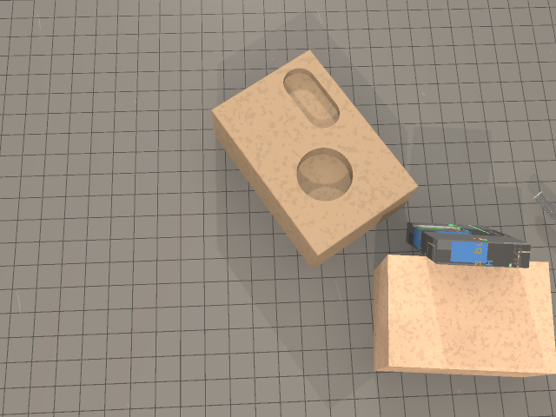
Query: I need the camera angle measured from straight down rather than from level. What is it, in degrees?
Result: 17 deg
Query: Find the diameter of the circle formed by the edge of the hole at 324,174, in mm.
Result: 32 mm
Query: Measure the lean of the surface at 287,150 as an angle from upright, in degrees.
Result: 90 deg
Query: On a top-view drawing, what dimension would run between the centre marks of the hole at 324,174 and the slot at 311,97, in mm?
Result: 48 mm
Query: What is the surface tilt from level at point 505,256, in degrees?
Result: 22 deg
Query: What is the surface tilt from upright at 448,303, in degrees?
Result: 90 deg
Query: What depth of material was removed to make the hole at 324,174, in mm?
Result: 10 mm
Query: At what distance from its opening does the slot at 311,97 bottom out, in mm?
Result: 6 mm
